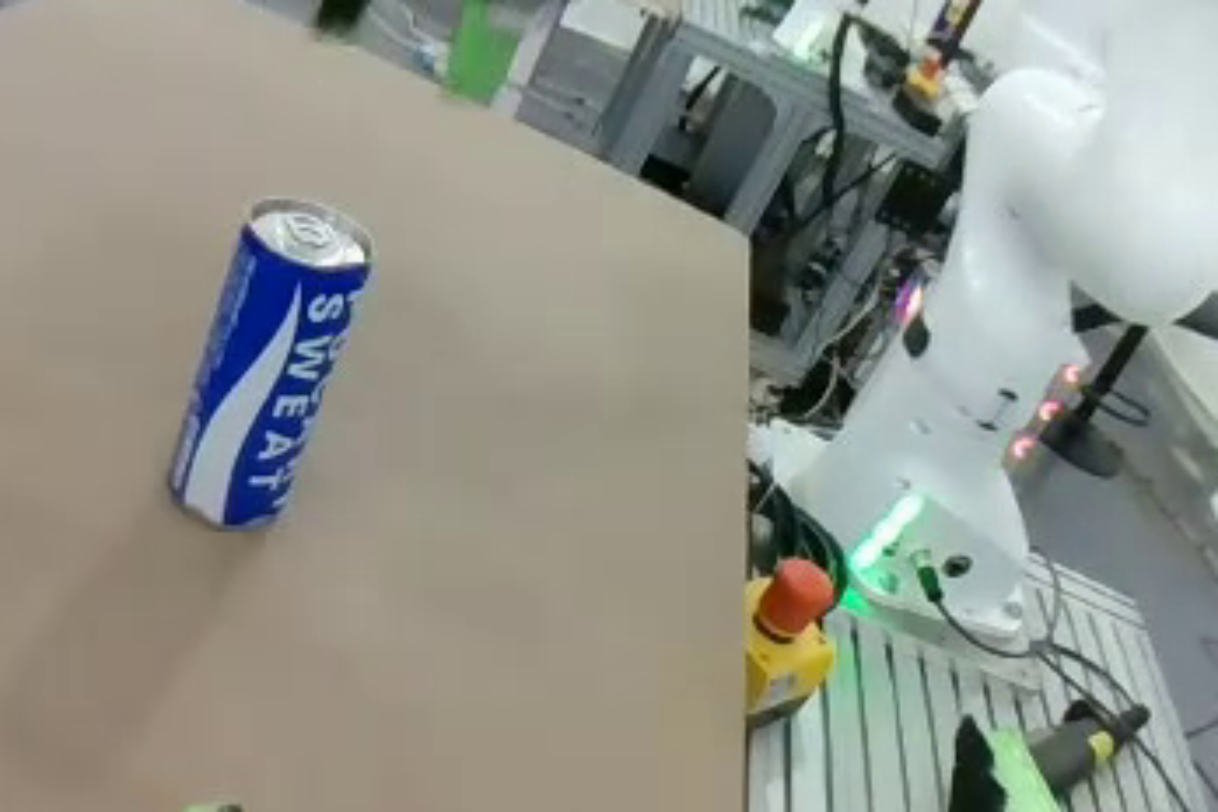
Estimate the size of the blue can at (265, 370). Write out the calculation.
Physical span ≈ 14.0 cm
Opposite edges: (214, 524), (321, 205)
Span in pixels = √((321 − 214)² + (524 − 205)²) = 336 px
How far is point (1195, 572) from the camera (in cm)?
304.6
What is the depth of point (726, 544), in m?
0.673
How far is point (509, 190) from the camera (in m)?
0.922
